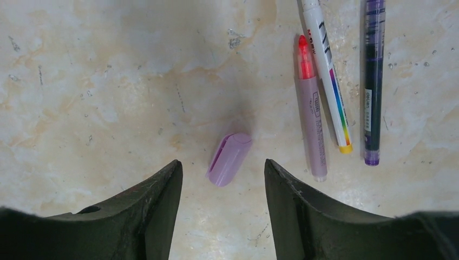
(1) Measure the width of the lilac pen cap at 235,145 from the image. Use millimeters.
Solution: 22 mm
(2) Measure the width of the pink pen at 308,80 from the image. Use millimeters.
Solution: 11 mm
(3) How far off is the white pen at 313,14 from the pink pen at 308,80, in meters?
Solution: 0.038 m
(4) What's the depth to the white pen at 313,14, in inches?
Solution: 5.2 in
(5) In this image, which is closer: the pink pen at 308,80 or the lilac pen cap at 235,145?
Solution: The pink pen
